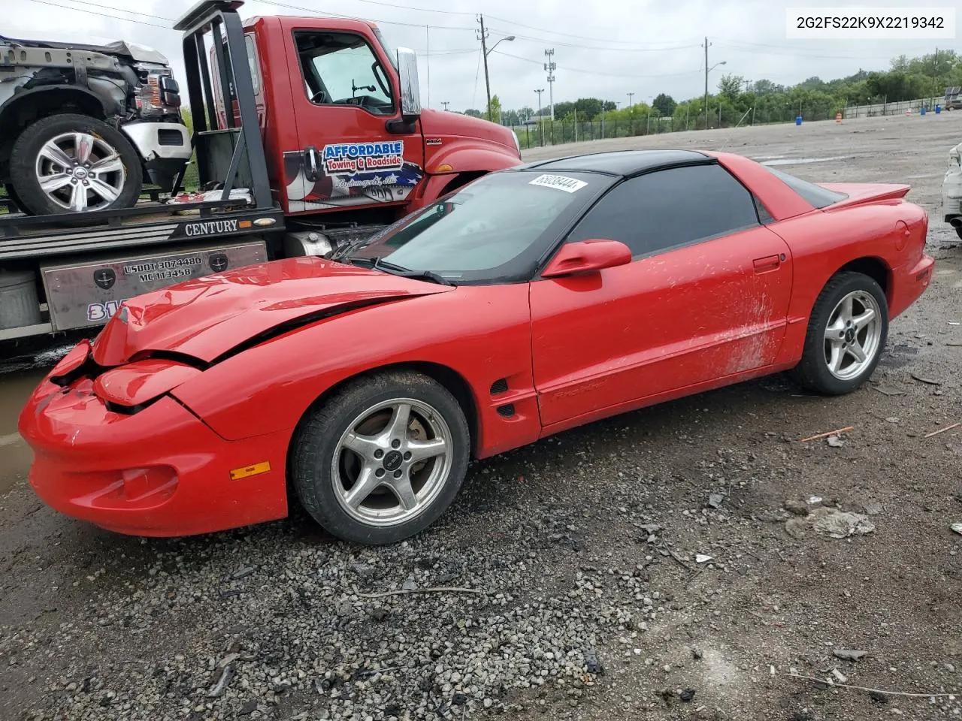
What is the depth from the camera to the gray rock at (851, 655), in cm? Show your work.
Edge pixels: (832, 653), (867, 654)
Actual size parallel to the image plane ≈ 10.5 cm
Size in the image = √((867 - 832)² + (654 - 653)²) = 35 px
Focal length ≈ 730 px
Depth = focal length · actual size / size in the image = 730 · 10.5 / 35 = 219.0 cm
